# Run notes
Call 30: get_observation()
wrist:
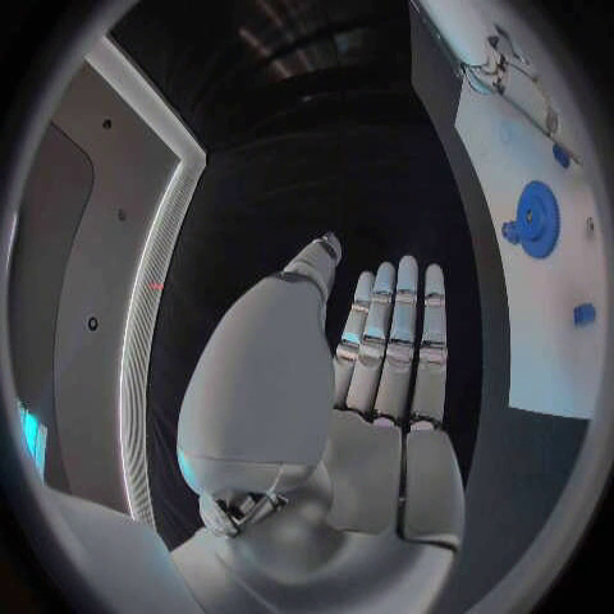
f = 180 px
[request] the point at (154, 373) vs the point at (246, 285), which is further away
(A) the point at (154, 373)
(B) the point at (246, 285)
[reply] A
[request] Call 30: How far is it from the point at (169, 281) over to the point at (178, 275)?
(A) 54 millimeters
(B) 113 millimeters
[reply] B
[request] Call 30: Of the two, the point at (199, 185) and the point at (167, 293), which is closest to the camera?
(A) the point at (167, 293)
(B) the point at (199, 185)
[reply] A
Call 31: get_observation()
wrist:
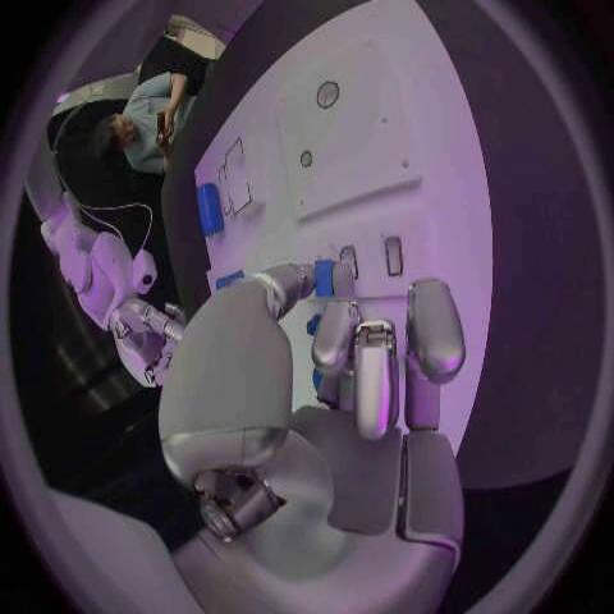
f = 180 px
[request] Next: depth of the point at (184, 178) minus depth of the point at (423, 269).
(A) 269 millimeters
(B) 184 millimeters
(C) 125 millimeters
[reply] B
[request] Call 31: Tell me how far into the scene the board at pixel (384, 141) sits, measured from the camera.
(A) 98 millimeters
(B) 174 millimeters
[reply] A
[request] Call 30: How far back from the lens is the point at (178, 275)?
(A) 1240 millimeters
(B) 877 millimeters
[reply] B
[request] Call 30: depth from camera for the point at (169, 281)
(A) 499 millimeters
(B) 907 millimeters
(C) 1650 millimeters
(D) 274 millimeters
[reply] B
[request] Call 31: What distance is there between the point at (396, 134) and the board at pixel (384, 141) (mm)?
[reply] 10 millimeters
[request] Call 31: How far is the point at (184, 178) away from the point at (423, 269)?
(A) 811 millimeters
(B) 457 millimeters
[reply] B
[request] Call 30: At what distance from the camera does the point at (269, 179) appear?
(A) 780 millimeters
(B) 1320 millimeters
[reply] A
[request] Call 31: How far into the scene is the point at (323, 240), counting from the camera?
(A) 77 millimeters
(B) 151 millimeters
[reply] B
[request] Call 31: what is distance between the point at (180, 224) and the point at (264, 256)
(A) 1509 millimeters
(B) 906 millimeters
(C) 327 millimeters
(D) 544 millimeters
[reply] C
